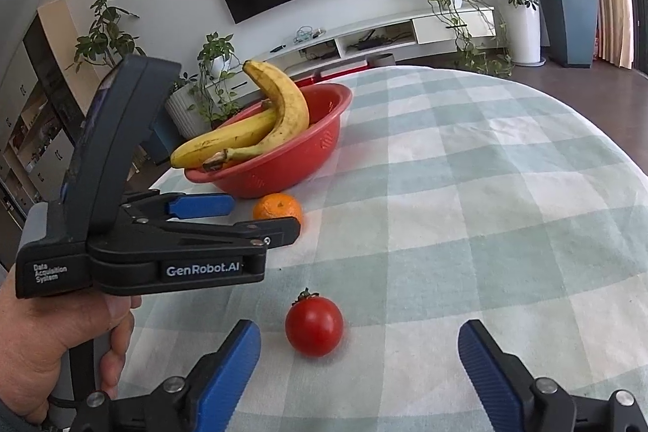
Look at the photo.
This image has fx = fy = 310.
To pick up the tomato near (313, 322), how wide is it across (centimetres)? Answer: 3.1 cm
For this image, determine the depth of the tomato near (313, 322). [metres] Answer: 0.148 m
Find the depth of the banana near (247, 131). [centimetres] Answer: 27.8 cm
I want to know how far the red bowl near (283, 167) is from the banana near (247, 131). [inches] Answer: 2.9 in
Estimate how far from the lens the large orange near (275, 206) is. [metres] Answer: 0.227 m
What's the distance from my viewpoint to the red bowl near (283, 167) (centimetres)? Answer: 24.9 cm
